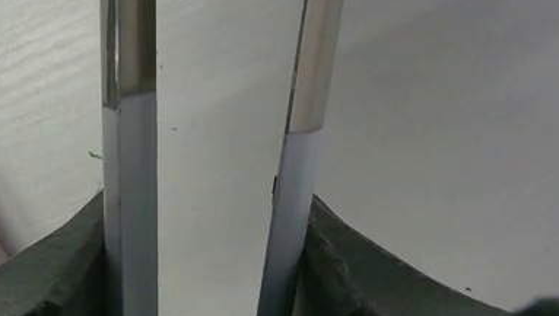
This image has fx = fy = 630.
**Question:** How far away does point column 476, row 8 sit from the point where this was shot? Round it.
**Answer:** Close to 7 in.

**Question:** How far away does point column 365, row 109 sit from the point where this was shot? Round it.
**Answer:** Close to 8 in.

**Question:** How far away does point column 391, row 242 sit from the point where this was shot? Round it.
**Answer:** Close to 9 in.

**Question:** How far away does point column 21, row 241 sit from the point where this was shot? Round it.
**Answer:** Close to 8 in.

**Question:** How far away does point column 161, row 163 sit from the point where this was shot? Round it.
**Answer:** Close to 8 in.

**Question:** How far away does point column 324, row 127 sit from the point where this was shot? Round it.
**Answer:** Close to 8 in.

